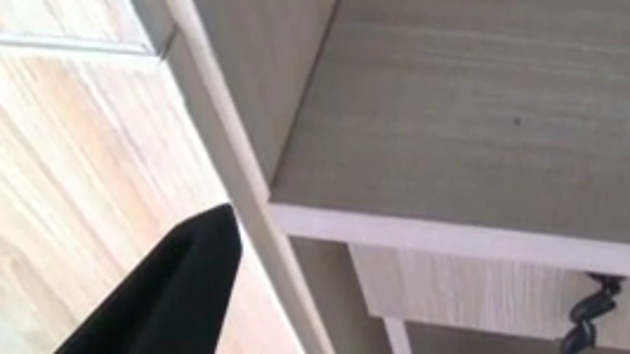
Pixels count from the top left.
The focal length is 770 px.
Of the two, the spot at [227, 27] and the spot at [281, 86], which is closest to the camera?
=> The spot at [227, 27].
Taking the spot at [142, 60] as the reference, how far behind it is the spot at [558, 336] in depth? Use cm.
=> 14.6 centimeters.
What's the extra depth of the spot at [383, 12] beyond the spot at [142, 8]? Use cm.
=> 17.1 centimeters.
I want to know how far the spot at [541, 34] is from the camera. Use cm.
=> 43.6 centimeters.
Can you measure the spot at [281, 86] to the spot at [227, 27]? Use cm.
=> 7.2 centimeters.
